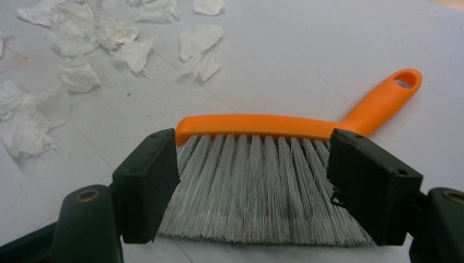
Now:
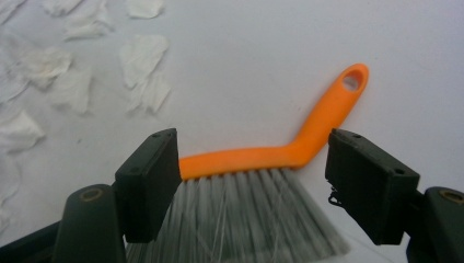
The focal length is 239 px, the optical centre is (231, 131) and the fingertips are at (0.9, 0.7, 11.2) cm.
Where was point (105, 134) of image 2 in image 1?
[153, 92]
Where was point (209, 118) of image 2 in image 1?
[253, 95]
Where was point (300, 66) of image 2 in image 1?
[349, 65]
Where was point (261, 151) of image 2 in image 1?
[295, 121]
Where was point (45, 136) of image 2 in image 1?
[100, 85]
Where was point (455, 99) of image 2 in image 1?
out of view
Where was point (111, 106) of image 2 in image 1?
[163, 72]
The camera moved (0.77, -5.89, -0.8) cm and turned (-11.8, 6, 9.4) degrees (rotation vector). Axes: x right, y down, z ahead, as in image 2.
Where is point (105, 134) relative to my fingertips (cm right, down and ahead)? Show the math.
Match in image 1: (153, 92)
Lens distortion: small
Without the rotation = (153, 92) rotated by (11.8, -6, -9.4) degrees = (109, 53)
Disparity in y = 53 - 134 = -81 px
Pixels from centre = 53 - 131 = -78 px
Depth = (focal length * move down - pixels from centre * move ahead) / disparity = (239 * (-5.89) - (-78) * (-0.8)) / (-81) = (-1407.71 - 62.4) / (-81) = -1470.11 / (-81) = 18.1 cm
Right of the camera = (x - centre x) * depth / focal length = (105 - 231) * 18.1 / 239 = -9.5 cm
Down from the camera = (y - centre y) * depth / focal length = (134 - 131) * 18.1 / 239 = 0.2 cm
From the fingertips = (right, down, depth) - fingertips = (-9.5, 0.2, 18.1) - (0.9, 0.7, 11.2) = (-10.4, -0.5, 6.9) cm
Is that point where the fingertips would close? no
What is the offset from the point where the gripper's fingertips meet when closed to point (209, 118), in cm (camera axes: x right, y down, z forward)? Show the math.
Match in image 1: (253, 95)
Lens distortion: small
Without the rotation = (253, 95) rotated by (11.8, -6, -9.4) degrees = (218, 41)
Disparity in y = 41 - 118 = -77 px
Pixels from centre = 41 - 131 = -90 px
Depth = (focal length * move down - pixels from centre * move ahead) / disparity = (239 * (-5.89) - (-90) * (-0.8)) / (-77) = (-1407.71 - 72) / (-77) = -1479.71 / (-77) = 19.2 cm
Right of the camera = (x - centre x) * depth / focal length = (209 - 231) * 19.2 / 239 = -1.8 cm
Down from the camera = (y - centre y) * depth / focal length = (118 - 131) * 19.2 / 239 = -1.0 cm
From the fingertips = (right, down, depth) - fingertips = (-1.8, -1.0, 19.2) - (0.9, 0.7, 11.2) = (-2.7, -1.7, 8.0) cm
Is that point where the fingertips would close? no
